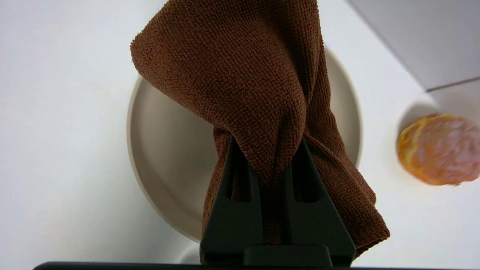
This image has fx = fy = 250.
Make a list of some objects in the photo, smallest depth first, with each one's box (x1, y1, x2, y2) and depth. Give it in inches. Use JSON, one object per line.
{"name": "beige plate", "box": [127, 50, 361, 242], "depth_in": 9.1}
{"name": "orange pastry", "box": [397, 114, 480, 185], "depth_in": 9.7}

